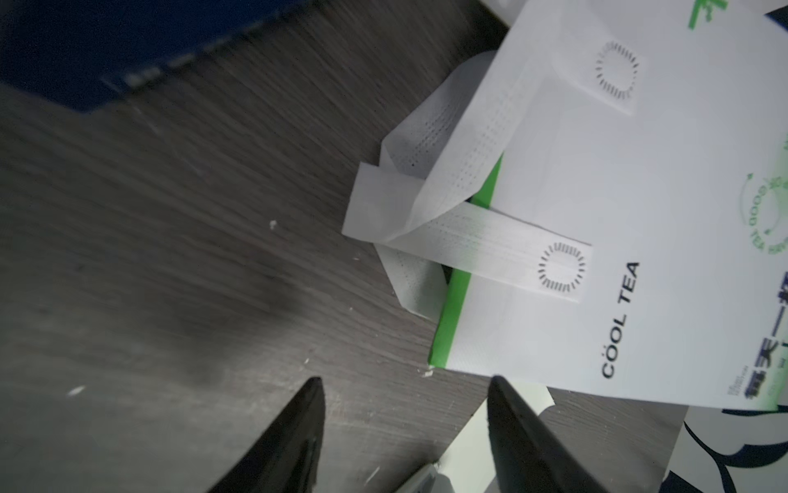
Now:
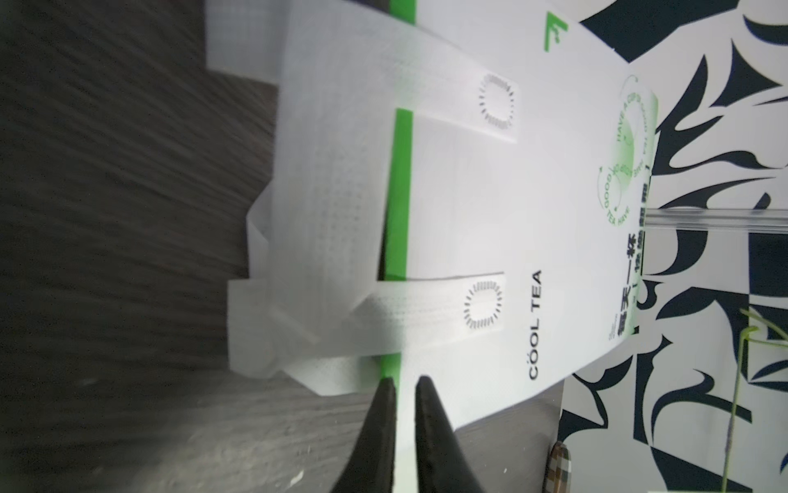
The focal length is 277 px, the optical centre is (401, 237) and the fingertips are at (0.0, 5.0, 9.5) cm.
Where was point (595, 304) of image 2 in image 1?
[715, 338]
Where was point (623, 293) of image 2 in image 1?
[763, 345]
